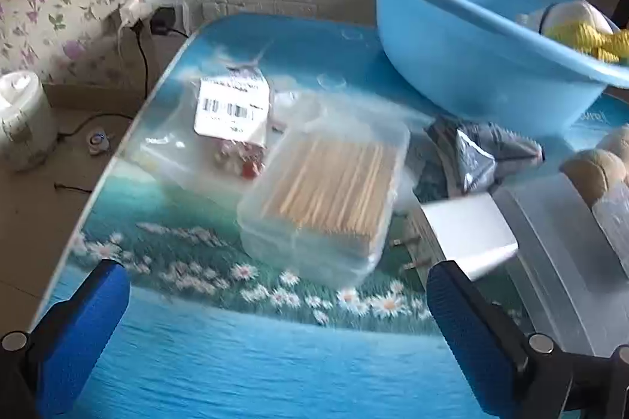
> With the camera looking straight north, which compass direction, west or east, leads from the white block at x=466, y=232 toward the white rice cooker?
west
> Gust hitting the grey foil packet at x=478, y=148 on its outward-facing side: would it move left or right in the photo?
left
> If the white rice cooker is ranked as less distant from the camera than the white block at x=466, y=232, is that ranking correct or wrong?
wrong
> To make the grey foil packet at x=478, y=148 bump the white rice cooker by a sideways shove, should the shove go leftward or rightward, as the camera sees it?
leftward
